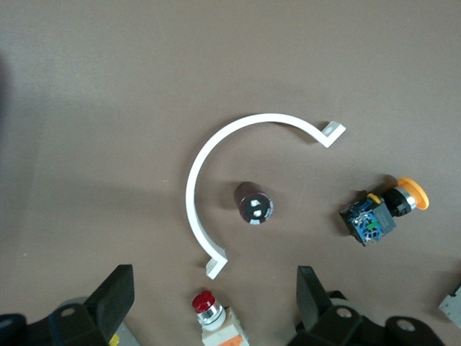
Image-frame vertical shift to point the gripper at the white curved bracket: up
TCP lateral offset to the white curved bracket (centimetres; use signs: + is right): +11
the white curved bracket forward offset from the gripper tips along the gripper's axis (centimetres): 11
